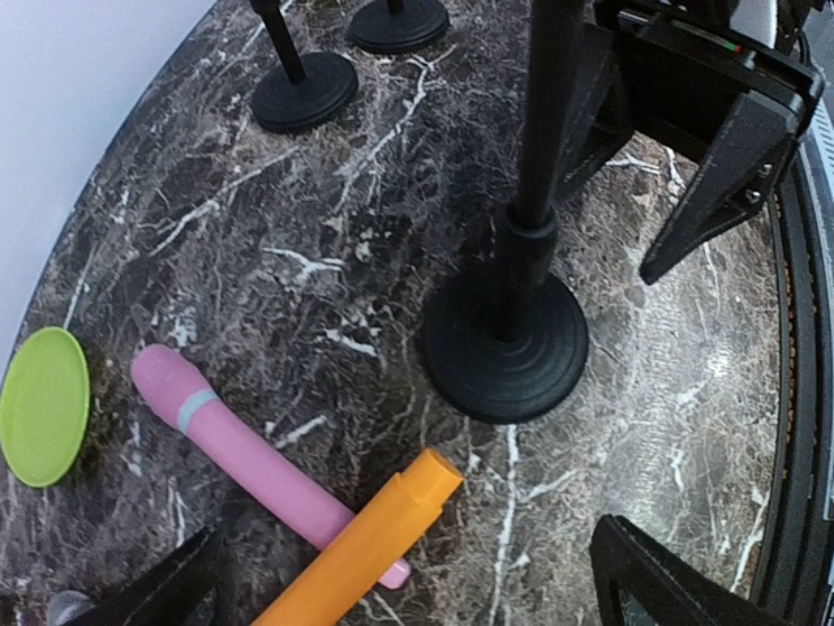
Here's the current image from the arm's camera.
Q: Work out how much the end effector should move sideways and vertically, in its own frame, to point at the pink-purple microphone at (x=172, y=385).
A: Left: 16.0 cm / down: 6.5 cm
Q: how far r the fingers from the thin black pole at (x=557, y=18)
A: 12.3 cm
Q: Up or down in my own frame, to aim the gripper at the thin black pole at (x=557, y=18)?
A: Up
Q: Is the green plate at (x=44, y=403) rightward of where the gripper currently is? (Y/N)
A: N
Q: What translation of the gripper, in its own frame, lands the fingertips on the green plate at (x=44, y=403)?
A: Left: 34.3 cm / down: 11.9 cm / forward: 19.4 cm
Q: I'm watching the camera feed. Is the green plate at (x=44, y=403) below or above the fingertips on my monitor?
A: Above
